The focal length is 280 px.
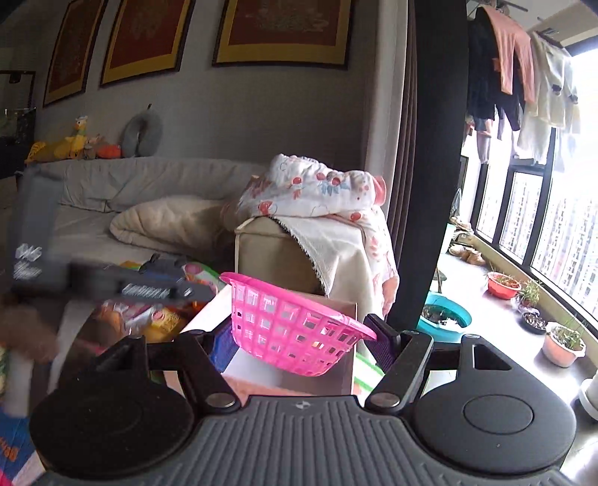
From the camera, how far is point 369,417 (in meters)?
0.050

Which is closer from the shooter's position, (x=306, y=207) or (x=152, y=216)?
(x=306, y=207)

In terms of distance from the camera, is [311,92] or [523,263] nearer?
[311,92]

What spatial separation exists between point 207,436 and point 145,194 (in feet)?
4.512

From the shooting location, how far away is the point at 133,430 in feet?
0.131

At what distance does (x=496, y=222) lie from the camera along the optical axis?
2.645 metres

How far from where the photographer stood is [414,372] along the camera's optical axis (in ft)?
0.221

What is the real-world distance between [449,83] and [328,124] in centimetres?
57.2

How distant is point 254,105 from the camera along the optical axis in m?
1.199

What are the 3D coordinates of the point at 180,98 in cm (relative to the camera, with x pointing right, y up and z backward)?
(-65.7, 82.3, -122.9)

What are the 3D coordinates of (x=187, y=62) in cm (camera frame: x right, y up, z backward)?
(-63.6, 103.8, -117.2)

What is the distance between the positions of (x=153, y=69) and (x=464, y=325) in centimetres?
223.4

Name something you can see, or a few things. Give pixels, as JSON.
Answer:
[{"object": "pink plastic basket", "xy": [291, 322]}, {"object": "box", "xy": [338, 308]}]

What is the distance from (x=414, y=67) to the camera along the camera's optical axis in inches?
27.25

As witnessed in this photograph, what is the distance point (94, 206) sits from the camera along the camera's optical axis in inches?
48.43

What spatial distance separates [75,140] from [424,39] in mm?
2074

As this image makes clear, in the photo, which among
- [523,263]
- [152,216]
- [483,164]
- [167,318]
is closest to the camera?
[167,318]

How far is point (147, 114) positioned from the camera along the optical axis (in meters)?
1.244
